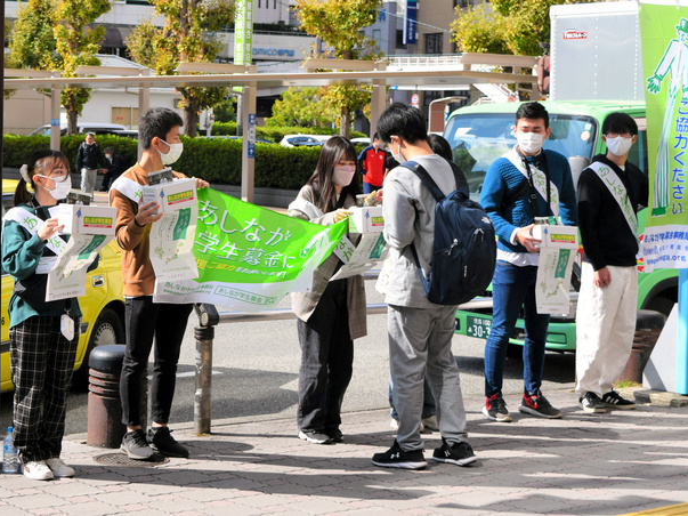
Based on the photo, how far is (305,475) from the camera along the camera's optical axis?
18.5 feet

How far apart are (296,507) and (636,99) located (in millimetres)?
6705

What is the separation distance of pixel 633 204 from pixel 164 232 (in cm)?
360

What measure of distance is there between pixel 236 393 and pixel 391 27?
67.3m

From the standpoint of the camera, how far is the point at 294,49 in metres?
78.3

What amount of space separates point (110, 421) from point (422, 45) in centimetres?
6733

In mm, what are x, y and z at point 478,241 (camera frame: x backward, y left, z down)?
(-5489, -731, -90)

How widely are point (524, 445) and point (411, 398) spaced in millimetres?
1126

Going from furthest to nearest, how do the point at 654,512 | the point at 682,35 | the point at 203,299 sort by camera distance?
the point at 682,35
the point at 203,299
the point at 654,512

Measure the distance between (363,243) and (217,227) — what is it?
910mm

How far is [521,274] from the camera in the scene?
691 centimetres

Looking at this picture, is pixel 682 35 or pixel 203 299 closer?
pixel 203 299

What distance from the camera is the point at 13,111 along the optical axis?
2219 inches

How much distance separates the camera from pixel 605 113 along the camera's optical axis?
9.13 m

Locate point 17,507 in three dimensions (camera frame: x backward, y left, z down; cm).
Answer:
(-491, 159, 121)

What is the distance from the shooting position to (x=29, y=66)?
177 feet

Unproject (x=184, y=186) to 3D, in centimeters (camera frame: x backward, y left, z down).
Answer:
(-555, 88, -39)

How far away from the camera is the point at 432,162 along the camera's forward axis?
5731mm

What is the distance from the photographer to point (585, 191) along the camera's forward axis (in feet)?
23.7

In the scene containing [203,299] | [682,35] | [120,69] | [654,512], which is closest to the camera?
[654,512]

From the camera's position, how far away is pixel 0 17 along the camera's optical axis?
5390 millimetres

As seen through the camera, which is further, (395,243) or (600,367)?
(600,367)

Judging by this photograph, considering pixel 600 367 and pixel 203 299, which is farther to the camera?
pixel 600 367
